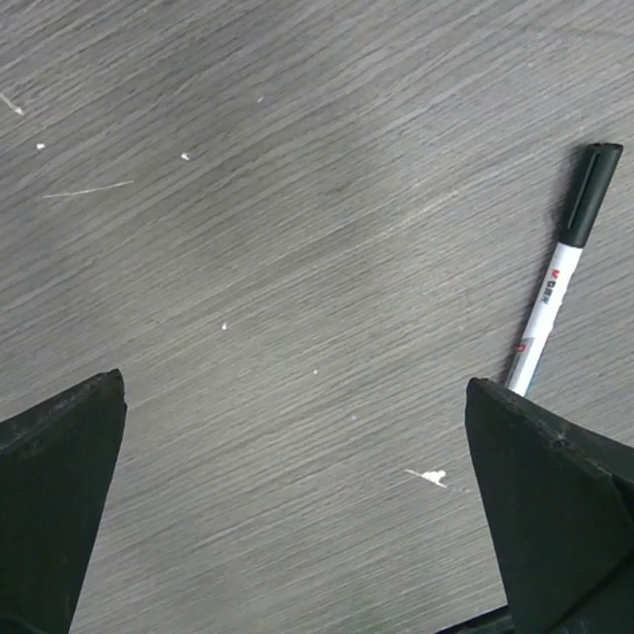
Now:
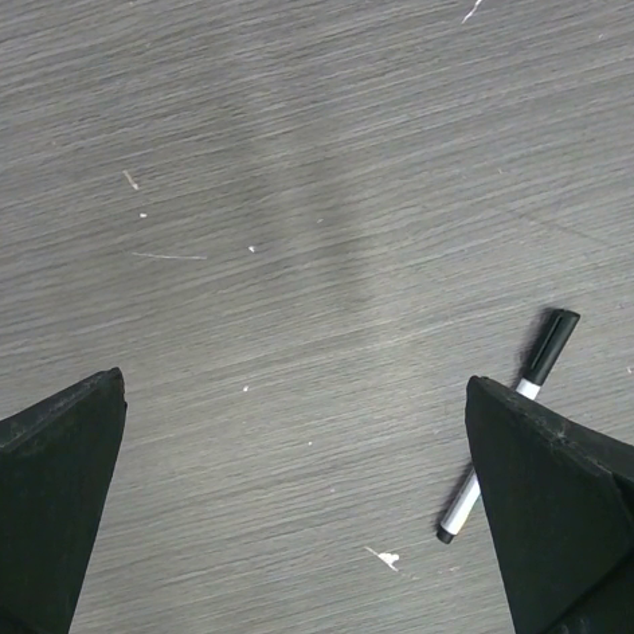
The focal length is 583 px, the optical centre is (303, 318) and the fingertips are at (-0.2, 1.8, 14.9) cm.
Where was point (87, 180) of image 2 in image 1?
out of view
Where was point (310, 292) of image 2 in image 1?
[272, 193]
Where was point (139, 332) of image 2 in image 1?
[81, 289]
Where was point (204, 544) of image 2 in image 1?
[225, 501]
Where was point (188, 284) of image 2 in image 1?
[121, 218]
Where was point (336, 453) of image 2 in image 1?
[348, 377]
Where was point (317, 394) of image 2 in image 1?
[310, 314]
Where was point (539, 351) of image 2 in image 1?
[574, 205]
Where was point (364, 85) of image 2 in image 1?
out of view
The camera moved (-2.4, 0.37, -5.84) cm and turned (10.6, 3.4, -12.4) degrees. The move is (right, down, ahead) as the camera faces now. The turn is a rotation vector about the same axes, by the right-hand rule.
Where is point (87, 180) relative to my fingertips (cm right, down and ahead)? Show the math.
Match in image 1: out of view, so can't triangulate
Depth by eye: about 28.3 cm
Right of the camera = (x - centre x) * depth / focal length = (87 - 303) * 28.3 / 583 = -10.5 cm
Down from the camera = (y - centre y) * depth / focal length = (180 - 318) * 28.3 / 583 = -6.7 cm
Offset = (right, down, depth) - fingertips = (-10.5, -6.7, 28.3) - (-0.2, 1.8, 14.9) = (-10.3, -8.5, 13.4) cm
Is that point where the fingertips would close? no
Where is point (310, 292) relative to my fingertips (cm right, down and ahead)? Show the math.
Match in image 1: (272, 193)
Lens distortion: small
Without the rotation = (272, 193) rotated by (-10.6, -3.4, 12.4) degrees = (254, 294)
Shift in x = 254 - 310 = -56 px
Pixels from centre = 254 - 303 = -49 px
Depth = (focal length * move right - pixels from centre * move ahead) / shift = (583 * (-2.4) - (-49) * (-5.84)) / (-56) = (-1399.2 - 286.16) / (-56) = -1685.36 / (-56) = 30.1 cm
Right of the camera = (x - centre x) * depth / focal length = (310 - 303) * 30.1 / 583 = 0.4 cm
Down from the camera = (y - centre y) * depth / focal length = (292 - 318) * 30.1 / 583 = -1.3 cm
Offset = (right, down, depth) - fingertips = (0.4, -1.3, 30.1) - (-0.2, 1.8, 14.9) = (0.6, -3.1, 15.2) cm
Is that point where the fingertips would close? no
